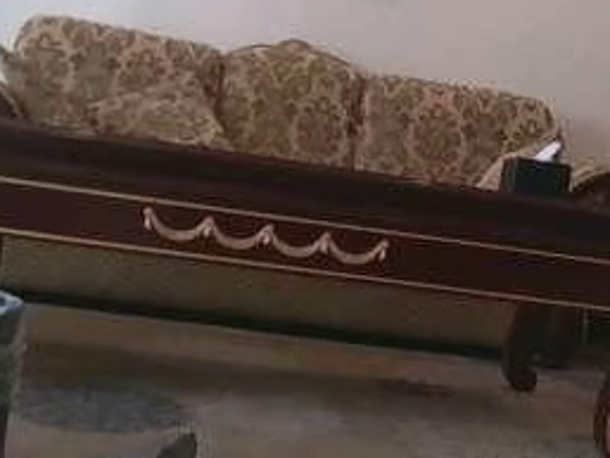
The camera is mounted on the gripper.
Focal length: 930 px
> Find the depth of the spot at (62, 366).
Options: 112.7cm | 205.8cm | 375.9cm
205.8cm
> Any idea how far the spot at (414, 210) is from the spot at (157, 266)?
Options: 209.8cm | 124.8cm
124.8cm
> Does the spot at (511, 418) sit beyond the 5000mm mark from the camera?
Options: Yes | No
No
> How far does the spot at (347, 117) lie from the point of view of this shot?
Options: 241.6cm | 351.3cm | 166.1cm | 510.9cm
351.3cm
